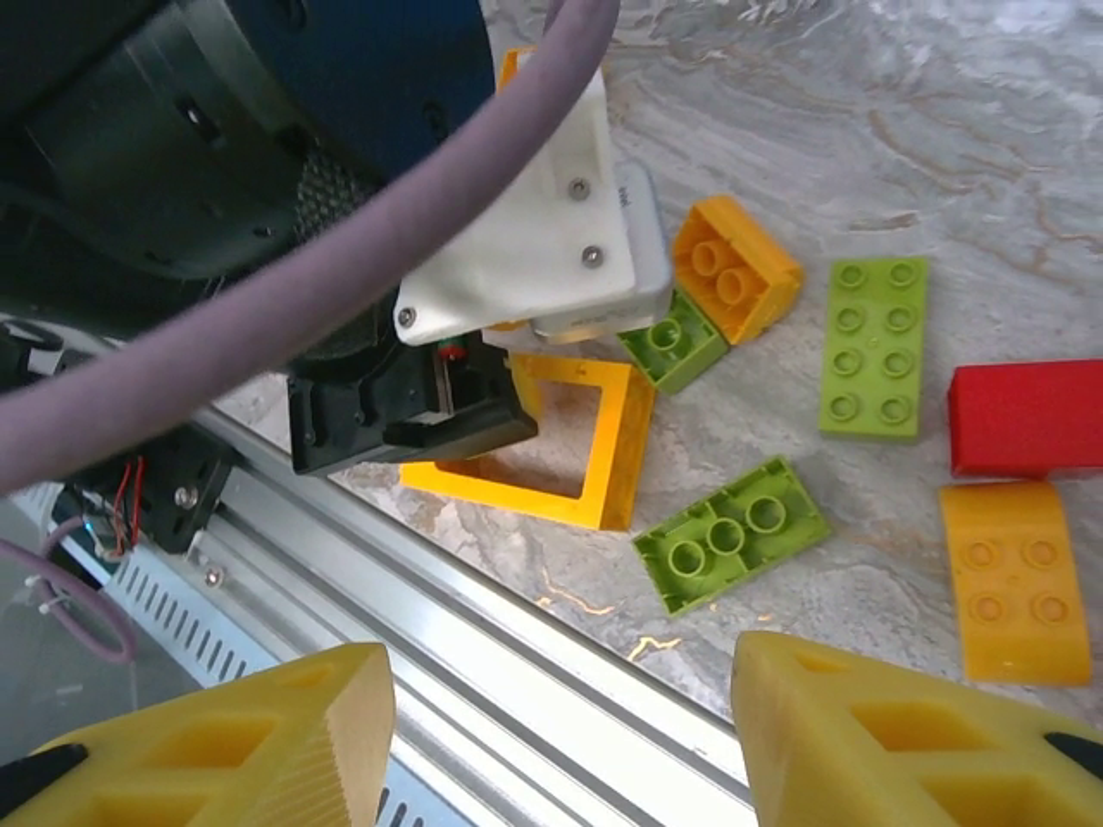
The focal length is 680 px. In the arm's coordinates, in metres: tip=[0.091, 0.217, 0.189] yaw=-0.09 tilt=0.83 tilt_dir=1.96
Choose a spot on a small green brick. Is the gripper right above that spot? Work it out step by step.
Small green brick: at (676, 348)
Going straight down, the gripper lands at: (780, 624)
Offset right in the picture: about -0.023 m
Offset up in the picture: about 0.103 m
Picture right, in the arm's axes = (cos(yaw), sin(yaw)) = (cos(-0.09), sin(-0.09)) = (0.996, -0.090)
Picture up, in the arm's axes = (-sin(yaw), cos(yaw)) = (0.090, 0.996)
Move = offset right * picture right + offset up * picture up = -0.023 * (0.996, -0.090) + 0.103 * (0.090, 0.996) = (-0.014, 0.105) m
Target = tip + move = (0.091, 0.217) + (-0.014, 0.105) = (0.077, 0.322) m
Length of the move = sqrt((-0.014)^2 + 0.105^2) = 0.106 m
Lined up (within 0.02 m)? 0.106 >= 0.02, so no
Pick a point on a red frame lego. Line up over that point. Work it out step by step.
Red frame lego: at (1024, 421)
Going straight down, the gripper lands at: (780, 624)
Offset right in the picture: about 0.082 m
Offset up in the picture: about 0.058 m
Picture right, in the arm's axes = (cos(yaw), sin(yaw)) = (cos(-0.09), sin(-0.09)) = (0.996, -0.090)
Picture up, in the arm's axes = (-sin(yaw), cos(yaw)) = (0.090, 0.996)
Move = offset right * picture right + offset up * picture up = 0.082 * (0.996, -0.090) + 0.058 * (0.090, 0.996) = (0.087, 0.050) m
Target = tip + move = (0.091, 0.217) + (0.087, 0.050) = (0.178, 0.267) m
Length of the move = sqrt(0.087^2 + 0.050^2) = 0.100 m
Lined up already (within 0.02 m)? 0.100 >= 0.02, so no
